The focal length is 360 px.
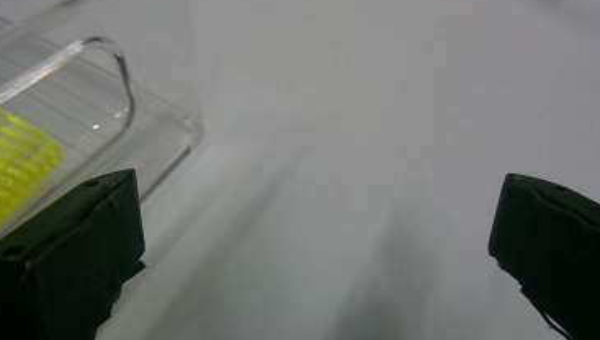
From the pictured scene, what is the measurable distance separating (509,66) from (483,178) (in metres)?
0.095

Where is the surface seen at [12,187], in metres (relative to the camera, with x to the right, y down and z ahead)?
(-0.106, 0.006, 0.125)

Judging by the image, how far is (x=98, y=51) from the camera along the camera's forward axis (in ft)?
0.578

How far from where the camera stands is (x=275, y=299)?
120 millimetres

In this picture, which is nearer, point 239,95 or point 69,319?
point 69,319

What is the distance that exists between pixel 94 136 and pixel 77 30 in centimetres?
7.7

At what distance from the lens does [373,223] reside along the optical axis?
0.143 meters

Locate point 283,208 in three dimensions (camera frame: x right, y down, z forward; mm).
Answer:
(-7, 15, 141)

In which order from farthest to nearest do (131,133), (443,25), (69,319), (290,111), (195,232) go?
1. (443,25)
2. (290,111)
3. (131,133)
4. (195,232)
5. (69,319)

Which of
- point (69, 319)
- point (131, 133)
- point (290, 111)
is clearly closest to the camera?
point (69, 319)

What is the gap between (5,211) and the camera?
121mm

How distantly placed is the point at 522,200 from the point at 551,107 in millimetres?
154

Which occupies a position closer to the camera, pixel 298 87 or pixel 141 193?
pixel 141 193

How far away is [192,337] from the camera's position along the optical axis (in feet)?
0.360

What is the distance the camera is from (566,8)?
0.879 feet

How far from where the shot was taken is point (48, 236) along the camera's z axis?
0.188ft

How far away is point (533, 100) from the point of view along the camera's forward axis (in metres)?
0.202

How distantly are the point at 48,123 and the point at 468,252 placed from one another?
18.2 centimetres

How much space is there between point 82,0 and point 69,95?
0.257 ft

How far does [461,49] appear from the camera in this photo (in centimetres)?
22.0

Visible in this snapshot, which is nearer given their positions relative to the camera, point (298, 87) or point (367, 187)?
point (367, 187)

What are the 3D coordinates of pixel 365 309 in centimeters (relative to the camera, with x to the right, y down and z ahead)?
(2.2, 4.8, 12.3)

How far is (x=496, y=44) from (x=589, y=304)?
0.204m
